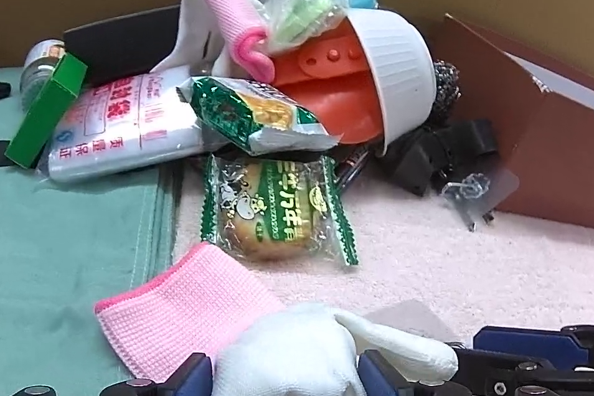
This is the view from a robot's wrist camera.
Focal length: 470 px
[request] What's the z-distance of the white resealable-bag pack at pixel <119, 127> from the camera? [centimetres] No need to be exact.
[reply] 27
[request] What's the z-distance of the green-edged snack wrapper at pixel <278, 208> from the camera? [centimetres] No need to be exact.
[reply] 24
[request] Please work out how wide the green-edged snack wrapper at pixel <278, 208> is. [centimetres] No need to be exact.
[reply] 5
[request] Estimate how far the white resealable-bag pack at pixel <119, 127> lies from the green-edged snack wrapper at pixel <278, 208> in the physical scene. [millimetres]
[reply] 117
